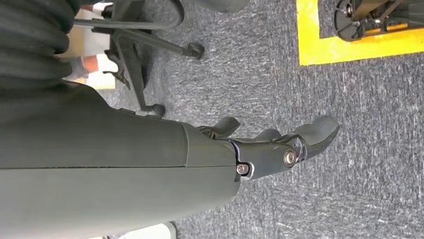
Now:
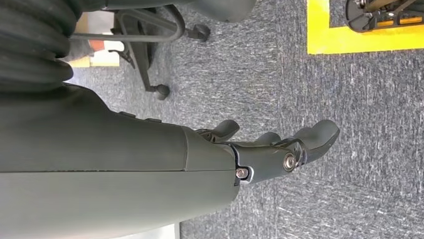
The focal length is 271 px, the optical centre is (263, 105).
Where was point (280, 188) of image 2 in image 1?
[278, 203]
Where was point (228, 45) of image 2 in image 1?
[222, 61]
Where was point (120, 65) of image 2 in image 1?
[116, 88]
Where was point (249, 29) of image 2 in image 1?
[242, 44]
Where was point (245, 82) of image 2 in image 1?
[240, 97]
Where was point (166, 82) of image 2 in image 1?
[162, 101]
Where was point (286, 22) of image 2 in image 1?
[278, 36]
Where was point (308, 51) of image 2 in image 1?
[300, 63]
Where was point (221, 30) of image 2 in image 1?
[214, 47]
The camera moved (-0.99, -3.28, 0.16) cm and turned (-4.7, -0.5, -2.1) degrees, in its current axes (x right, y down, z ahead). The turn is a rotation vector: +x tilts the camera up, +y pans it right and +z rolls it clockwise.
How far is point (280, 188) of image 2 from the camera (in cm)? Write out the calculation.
In image 1: (278, 203)
Lens distortion: small
Corrected for the turn = (278, 203) rotated by (4.7, 0.5, 2.1) degrees = (277, 179)
Parallax in y = 179 - 188 = -9 px, too small to triangulate
Depth by eye ≈ 97.0 cm
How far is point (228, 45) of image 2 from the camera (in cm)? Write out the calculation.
In image 1: (222, 61)
Lens distortion: small
Corrected for the turn = (222, 61) rotated by (4.7, 0.5, 2.1) degrees = (226, 36)
Parallax in y = 36 - 45 = -9 px, too small to triangulate
Depth by eye ≈ 107.0 cm
